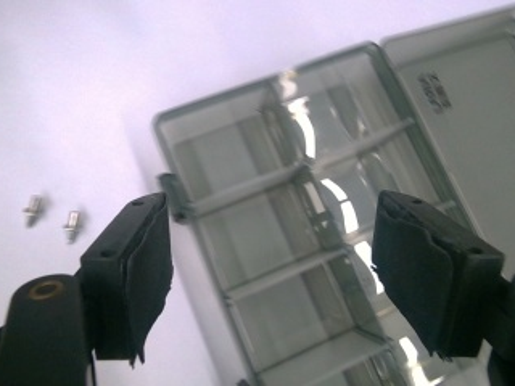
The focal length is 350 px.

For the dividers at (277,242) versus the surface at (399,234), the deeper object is the dividers at (277,242).
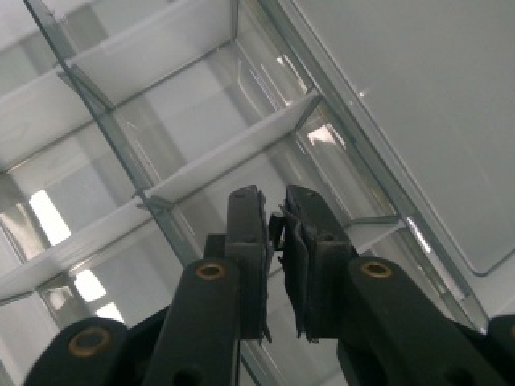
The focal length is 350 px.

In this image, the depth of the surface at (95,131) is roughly 0.14 metres.
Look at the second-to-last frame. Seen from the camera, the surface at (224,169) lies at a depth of 0.21 metres.
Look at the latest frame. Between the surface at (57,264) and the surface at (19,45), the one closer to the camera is the surface at (57,264).
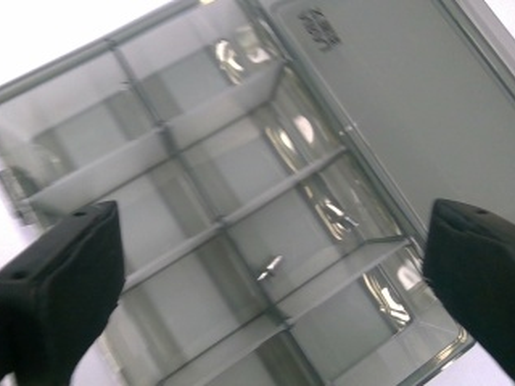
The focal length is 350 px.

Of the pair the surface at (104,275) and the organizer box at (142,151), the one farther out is the organizer box at (142,151).
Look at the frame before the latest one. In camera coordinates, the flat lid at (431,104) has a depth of 0.15 metres.
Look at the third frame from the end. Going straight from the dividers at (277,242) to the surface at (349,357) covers 0.07 metres.
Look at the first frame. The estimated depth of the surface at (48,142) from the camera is 0.21 metres.
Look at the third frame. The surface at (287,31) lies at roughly 0.18 metres from the camera.
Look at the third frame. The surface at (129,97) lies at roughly 0.19 metres from the camera.
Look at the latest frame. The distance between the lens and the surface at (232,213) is 0.18 metres.
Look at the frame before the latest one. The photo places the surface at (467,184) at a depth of 0.15 metres.
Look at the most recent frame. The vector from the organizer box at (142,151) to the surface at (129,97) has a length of 0.05 metres.
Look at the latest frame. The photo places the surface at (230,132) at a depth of 0.19 metres.
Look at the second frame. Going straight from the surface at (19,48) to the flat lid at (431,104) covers 0.18 metres.
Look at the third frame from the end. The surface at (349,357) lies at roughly 0.17 metres from the camera.
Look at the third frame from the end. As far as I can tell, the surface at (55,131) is 0.21 metres from the camera.
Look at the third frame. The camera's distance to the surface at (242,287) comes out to 0.18 metres.
